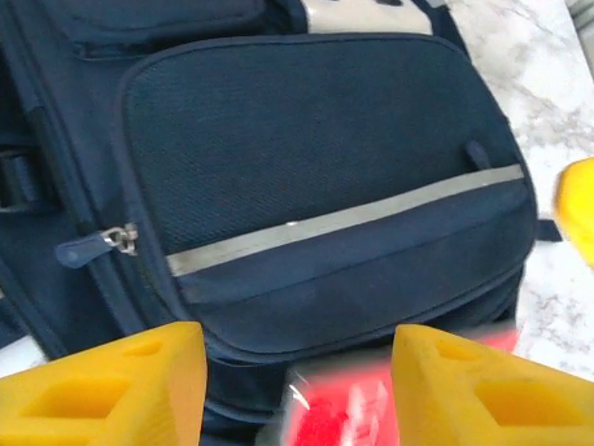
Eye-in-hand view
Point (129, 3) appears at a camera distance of 24.9 cm.
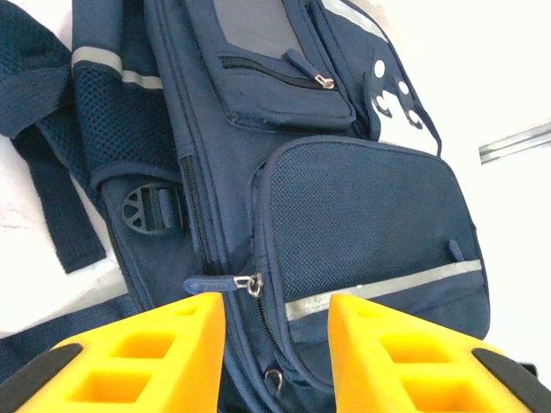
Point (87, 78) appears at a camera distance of 19.4 cm.
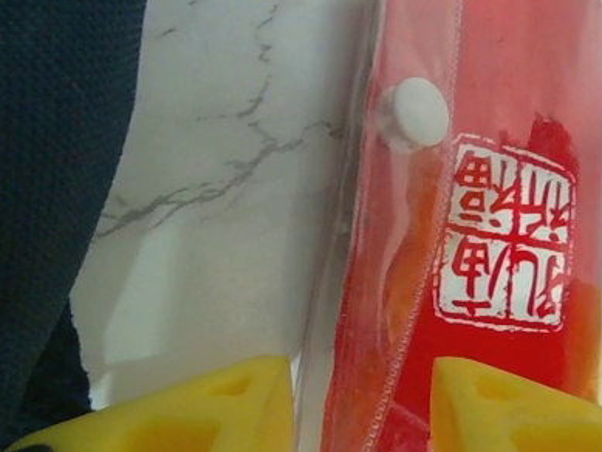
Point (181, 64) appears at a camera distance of 9.4 cm.
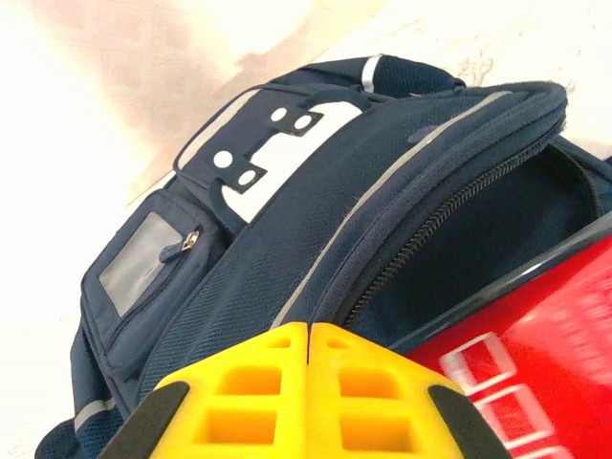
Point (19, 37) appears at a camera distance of 31.7 cm.
